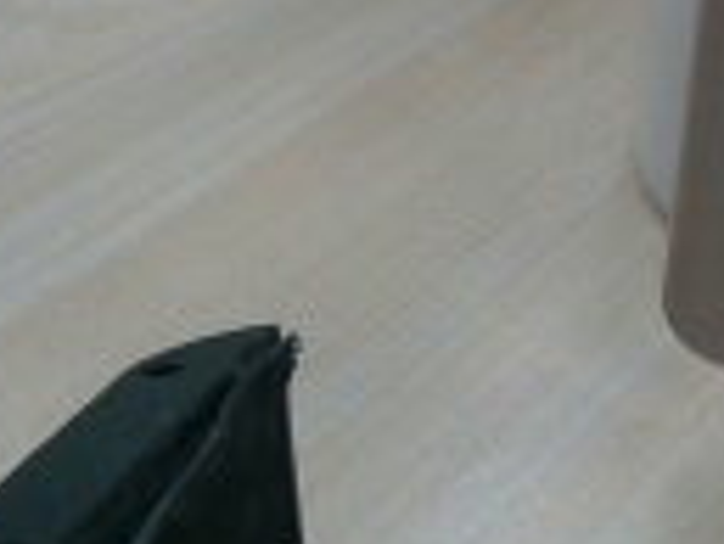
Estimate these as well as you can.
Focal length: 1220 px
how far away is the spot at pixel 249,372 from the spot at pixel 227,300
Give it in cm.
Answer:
approx. 11.2 centimeters
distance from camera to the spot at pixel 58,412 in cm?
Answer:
approx. 19.4 centimeters
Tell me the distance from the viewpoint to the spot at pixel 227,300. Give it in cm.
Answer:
approx. 20.5 centimeters
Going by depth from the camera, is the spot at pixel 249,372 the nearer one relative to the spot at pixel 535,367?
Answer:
yes
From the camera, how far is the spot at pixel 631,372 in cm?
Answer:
approx. 18.4 centimeters
